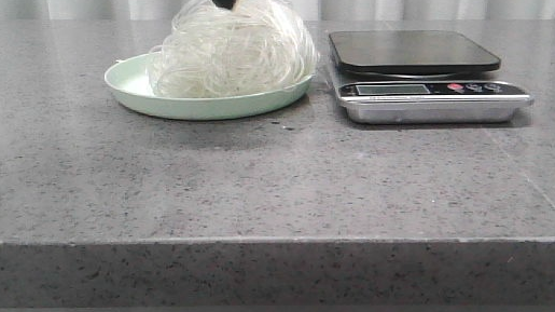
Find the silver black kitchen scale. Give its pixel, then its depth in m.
(417, 77), 0.432 m
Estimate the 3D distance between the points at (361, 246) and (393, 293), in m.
0.03
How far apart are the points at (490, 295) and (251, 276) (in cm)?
12.3
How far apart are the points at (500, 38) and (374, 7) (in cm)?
24.4
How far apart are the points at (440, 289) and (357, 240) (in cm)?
5.2
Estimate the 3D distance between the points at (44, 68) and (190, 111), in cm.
69.3
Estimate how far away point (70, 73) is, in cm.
87.9
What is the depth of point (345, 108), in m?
0.39
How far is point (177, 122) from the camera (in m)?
0.40
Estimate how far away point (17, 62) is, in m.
0.89
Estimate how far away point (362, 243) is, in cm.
26.0
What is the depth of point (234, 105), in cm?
39.8
